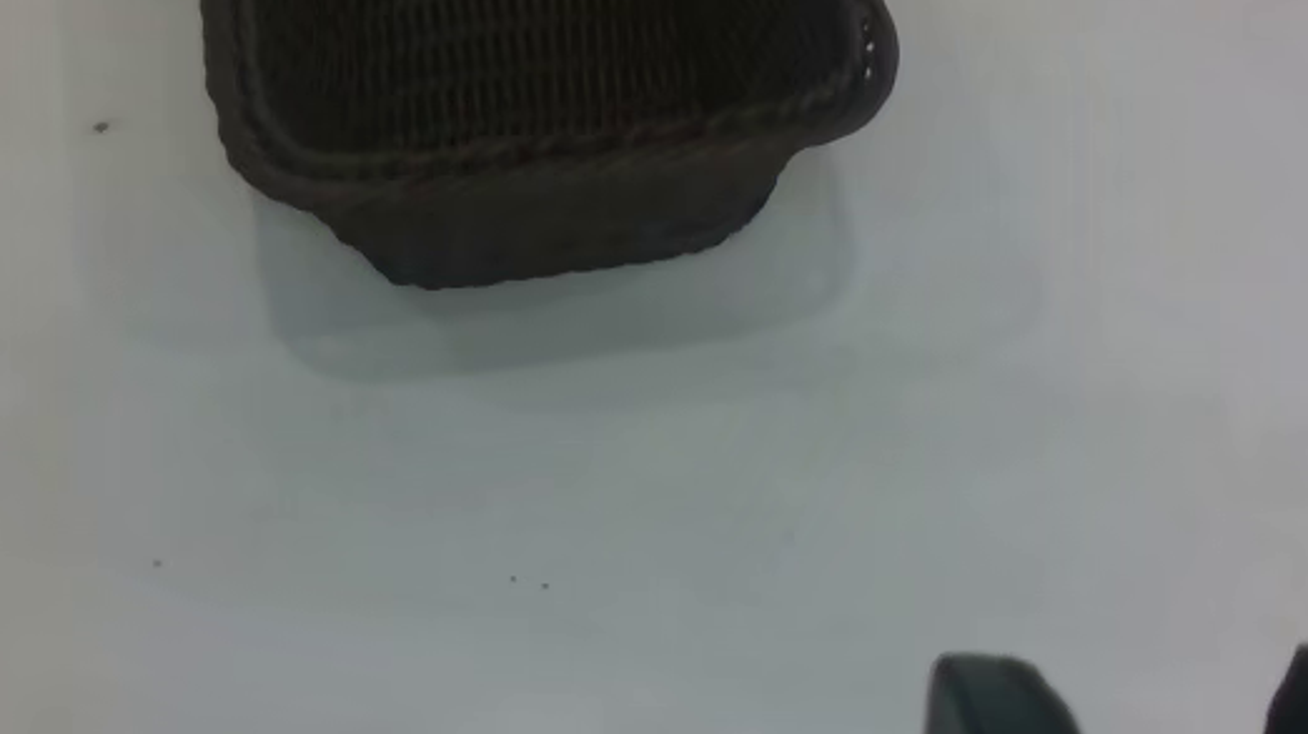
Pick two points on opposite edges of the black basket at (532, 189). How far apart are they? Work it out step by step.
Physical size ≈ 19.7 cm
Edge pixels: (204, 32), (895, 32)
Size in the image = 895 − 204 = 691 px
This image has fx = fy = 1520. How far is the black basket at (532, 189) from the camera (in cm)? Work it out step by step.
Distance = focal length × physical size ÷ size in the image = 1520 × 19.7 ÷ 691 = 43.3 cm
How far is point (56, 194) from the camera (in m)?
0.53
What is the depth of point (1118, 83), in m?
0.57
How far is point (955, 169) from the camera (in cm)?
55.0
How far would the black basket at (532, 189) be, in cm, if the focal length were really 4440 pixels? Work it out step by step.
Distance = focal length × physical size ÷ size in the image = 4440 × 19.7 ÷ 691 = 126.6 cm
